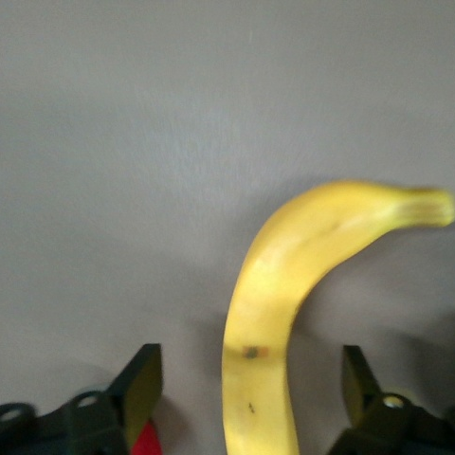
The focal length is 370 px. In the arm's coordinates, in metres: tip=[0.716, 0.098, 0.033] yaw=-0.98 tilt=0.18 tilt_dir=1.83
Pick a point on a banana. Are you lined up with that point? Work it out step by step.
Banana: at (329, 223)
Spot straight below the gripper: (251, 370)
Gap right in the image ≈ 0.035 m
Gap up in the image ≈ 0.065 m
Image right, in the arm's axes = (cos(yaw), sin(yaw)) = (cos(-0.98), sin(-0.98)) = (0.557, -0.830)
Image up, in the arm's axes = (-sin(yaw), cos(yaw)) = (0.830, 0.557)
Move = gap right · image right + gap up · image up = 0.035 · (0.557, -0.830) + 0.065 · (0.830, 0.557) = (0.073, 0.007) m
Goal = tip + move = (0.716, 0.098) + (0.073, 0.007) = (0.789, 0.105) m
Length of the move = √(0.073² + 0.007²) = 0.073 m
Lined up (within 0.02 m)? 0.073 ≥ 0.02, so no
